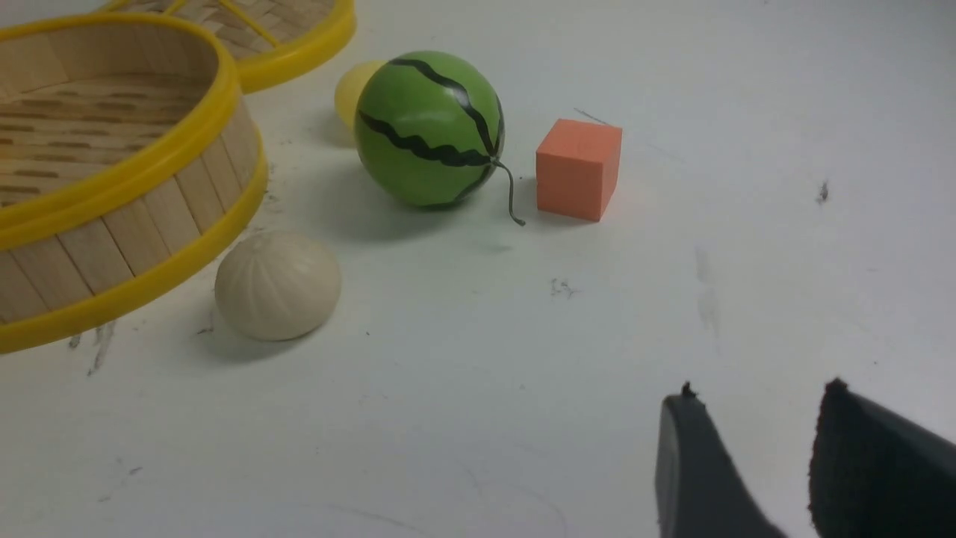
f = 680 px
- the beige bun grip opening: 5.2 cm.
